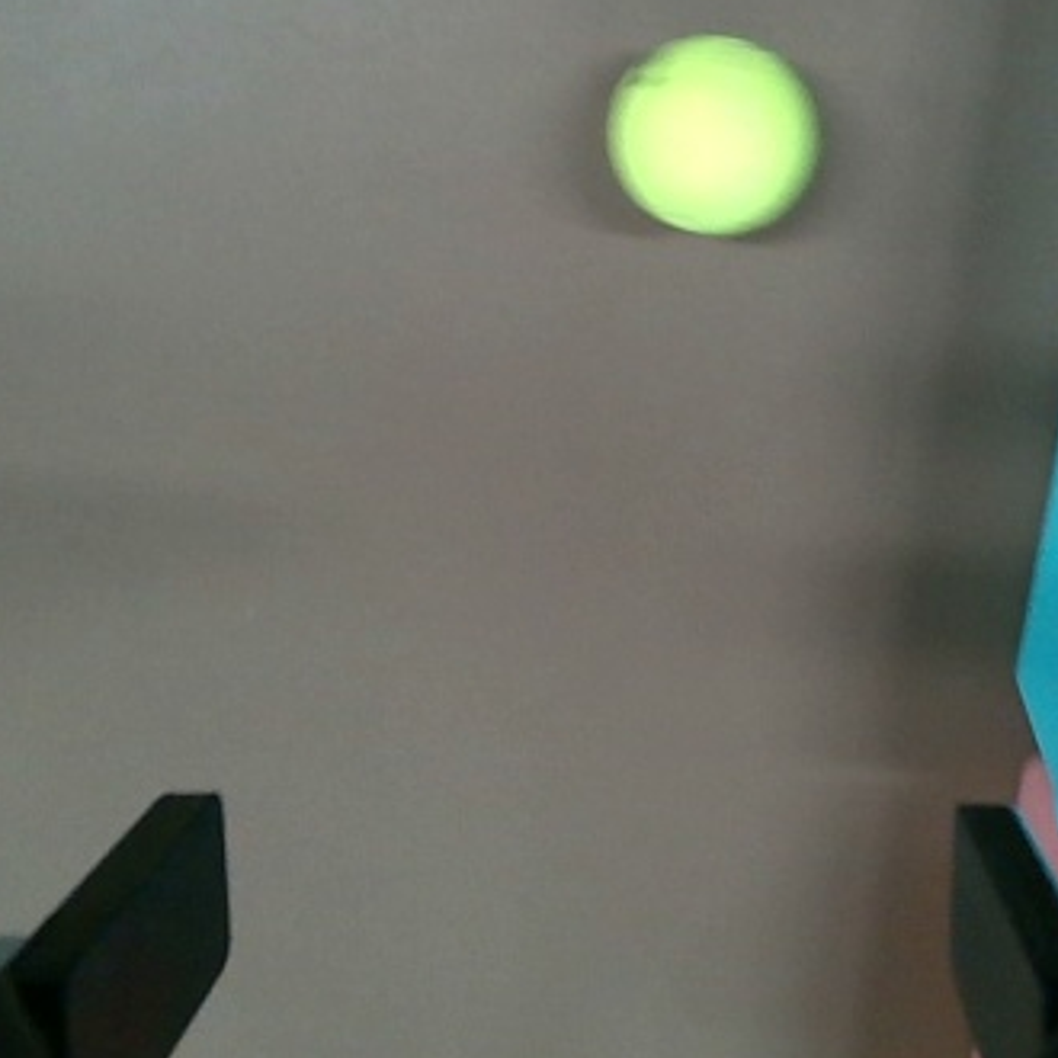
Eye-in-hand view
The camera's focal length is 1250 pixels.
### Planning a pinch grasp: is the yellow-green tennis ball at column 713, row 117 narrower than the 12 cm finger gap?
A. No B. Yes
B. Yes

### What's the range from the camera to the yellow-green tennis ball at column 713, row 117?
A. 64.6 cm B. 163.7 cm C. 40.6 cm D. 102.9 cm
C. 40.6 cm

